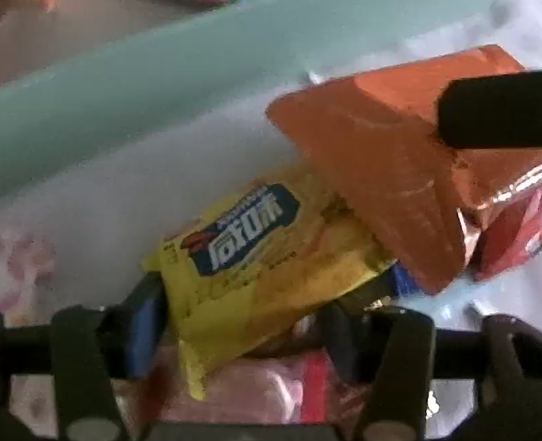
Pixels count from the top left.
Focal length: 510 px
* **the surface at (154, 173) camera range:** 19 cm.
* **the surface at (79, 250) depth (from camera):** 18 cm.
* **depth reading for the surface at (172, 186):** 19 cm.
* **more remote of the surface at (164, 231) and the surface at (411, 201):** The surface at (164, 231).
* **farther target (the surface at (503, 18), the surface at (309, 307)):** The surface at (503, 18).
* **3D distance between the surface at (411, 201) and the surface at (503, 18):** 19 cm.
